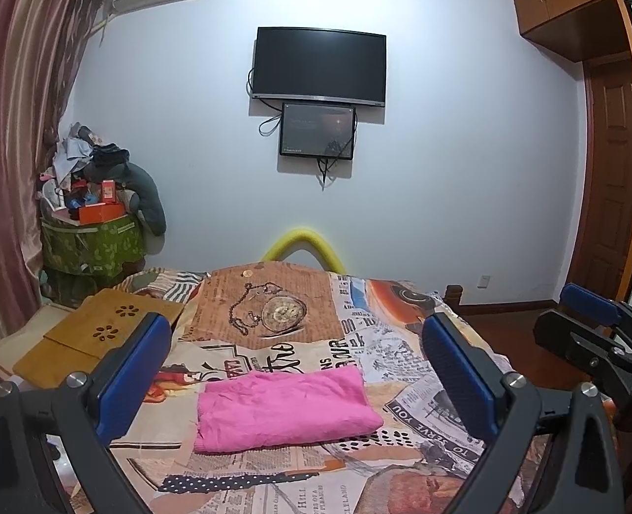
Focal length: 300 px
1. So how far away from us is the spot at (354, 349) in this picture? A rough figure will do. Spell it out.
two feet
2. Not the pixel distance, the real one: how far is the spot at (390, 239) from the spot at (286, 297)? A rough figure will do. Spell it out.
three feet
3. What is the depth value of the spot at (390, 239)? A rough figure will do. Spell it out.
six feet
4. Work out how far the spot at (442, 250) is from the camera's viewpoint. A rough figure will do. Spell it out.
six feet
